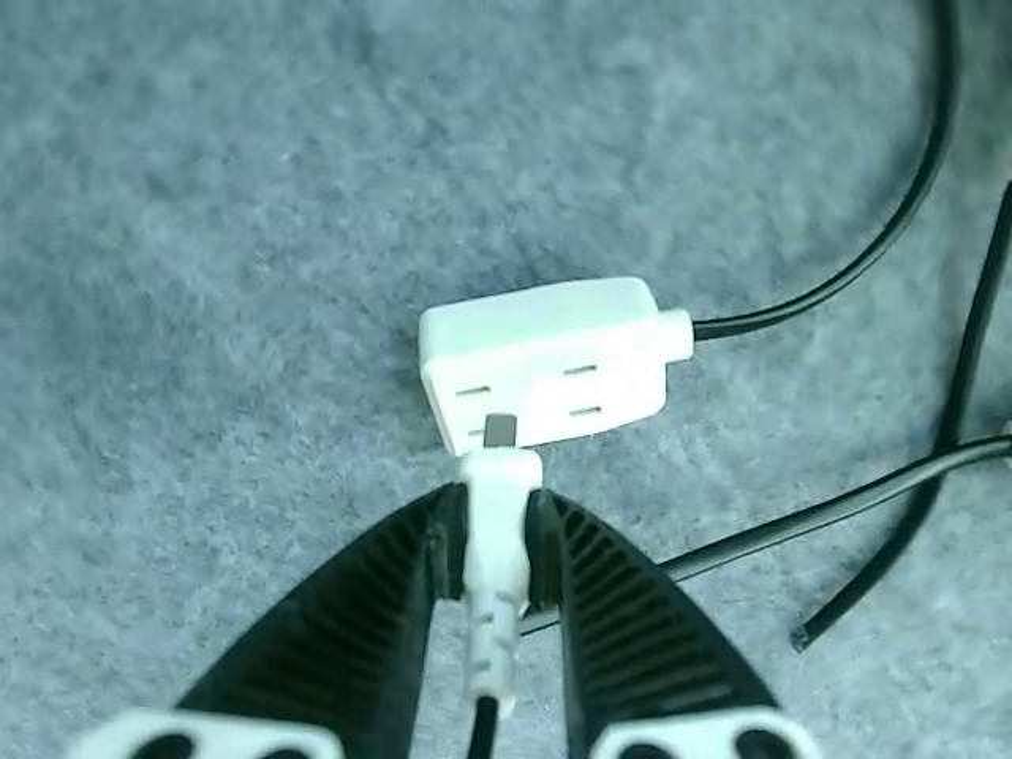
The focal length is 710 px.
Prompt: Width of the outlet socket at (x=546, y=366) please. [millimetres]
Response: 33 mm

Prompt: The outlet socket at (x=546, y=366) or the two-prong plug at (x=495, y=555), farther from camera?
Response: the outlet socket

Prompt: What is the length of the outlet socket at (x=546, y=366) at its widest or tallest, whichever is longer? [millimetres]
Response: 56 mm

